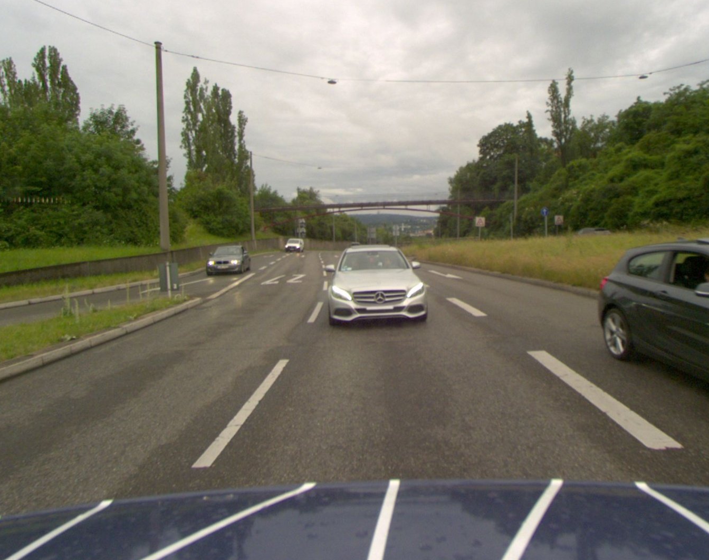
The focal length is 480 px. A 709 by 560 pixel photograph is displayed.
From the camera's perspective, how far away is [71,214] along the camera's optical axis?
26.4 metres

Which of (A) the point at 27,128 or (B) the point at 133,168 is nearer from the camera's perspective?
(B) the point at 133,168

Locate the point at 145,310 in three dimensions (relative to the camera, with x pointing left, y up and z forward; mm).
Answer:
(4843, -656, 11958)

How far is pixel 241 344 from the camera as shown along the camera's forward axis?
8492 millimetres

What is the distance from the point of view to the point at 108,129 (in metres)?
30.9

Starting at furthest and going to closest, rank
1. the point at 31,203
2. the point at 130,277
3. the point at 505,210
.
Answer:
the point at 505,210, the point at 31,203, the point at 130,277

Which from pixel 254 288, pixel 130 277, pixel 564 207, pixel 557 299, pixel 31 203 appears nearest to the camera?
pixel 557 299

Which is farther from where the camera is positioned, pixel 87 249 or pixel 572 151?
pixel 572 151

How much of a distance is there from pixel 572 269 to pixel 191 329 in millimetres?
9855

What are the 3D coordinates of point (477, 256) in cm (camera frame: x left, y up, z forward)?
(-579, 114, 2160)

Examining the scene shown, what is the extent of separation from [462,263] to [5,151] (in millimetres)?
23889

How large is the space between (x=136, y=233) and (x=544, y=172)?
59.4 metres

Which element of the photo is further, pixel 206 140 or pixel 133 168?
pixel 206 140

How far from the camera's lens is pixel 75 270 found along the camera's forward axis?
20.6 m

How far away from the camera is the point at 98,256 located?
75.2 feet

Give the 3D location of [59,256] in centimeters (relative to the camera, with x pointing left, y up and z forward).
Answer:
(1264, 116, 2215)

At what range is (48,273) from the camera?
19891mm

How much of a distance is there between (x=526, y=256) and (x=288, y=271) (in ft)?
41.3

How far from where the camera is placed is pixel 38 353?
7.89 m

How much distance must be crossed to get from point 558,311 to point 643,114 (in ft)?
217

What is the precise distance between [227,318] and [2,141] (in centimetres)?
2663

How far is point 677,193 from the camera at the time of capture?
105ft

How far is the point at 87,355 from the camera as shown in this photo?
26.3 feet
